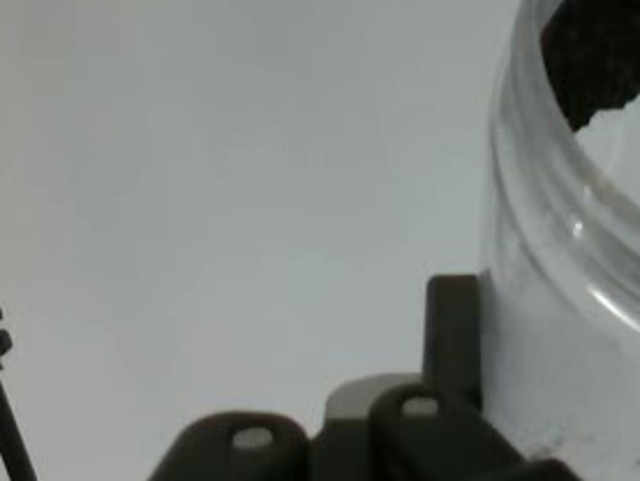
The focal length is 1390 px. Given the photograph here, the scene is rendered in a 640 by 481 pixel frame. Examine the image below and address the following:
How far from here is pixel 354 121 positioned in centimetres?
93.0

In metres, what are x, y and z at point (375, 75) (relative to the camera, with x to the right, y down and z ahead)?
(0.036, -0.110, 0.923)

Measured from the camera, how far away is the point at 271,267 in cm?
95.2

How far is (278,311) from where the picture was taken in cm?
95.4

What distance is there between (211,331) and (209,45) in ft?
0.635

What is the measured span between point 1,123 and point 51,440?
0.717 ft

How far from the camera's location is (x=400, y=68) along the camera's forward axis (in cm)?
91.9

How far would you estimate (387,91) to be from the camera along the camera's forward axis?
3.029ft

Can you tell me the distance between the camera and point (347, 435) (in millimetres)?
149

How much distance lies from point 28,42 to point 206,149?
5.54 inches

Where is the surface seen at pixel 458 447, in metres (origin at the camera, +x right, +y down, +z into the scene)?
(0.013, 0.020, 0.134)

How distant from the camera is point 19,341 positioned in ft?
3.251

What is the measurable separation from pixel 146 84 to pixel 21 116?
0.089 metres

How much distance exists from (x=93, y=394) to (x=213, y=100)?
0.712ft

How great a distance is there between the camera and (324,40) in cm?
92.7

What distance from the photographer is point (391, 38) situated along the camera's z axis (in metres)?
0.918

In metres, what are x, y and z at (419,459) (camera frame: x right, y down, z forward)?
(0.009, 0.020, 0.132)

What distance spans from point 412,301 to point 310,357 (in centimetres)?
7.9
